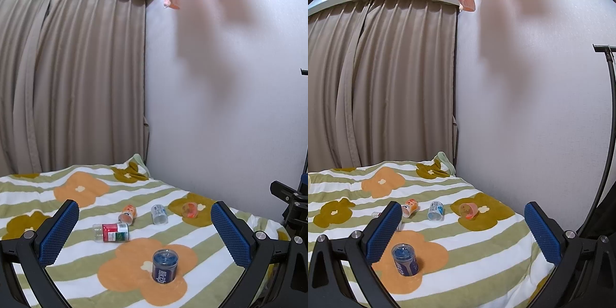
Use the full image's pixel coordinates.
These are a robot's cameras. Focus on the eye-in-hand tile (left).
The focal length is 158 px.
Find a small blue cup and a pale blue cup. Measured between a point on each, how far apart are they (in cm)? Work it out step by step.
Small blue cup: pixel (165, 265), depth ≈ 29.6 cm
Pale blue cup: pixel (159, 214), depth ≈ 60.7 cm
Offset in the image plane ≈ 2.3 cm
Depth offset = 60.7 − 29.6 = 31.1 cm
Total distance = √(offset in the image plane² + depth offset²) = √(2.3² + 31.1²) = 31.2 cm
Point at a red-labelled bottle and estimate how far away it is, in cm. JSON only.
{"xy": [112, 232], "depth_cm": 47.6}
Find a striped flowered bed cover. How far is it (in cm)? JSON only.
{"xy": [18, 204], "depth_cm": 53.9}
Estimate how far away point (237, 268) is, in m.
0.33
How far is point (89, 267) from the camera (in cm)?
35.6
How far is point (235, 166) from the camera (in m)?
0.75
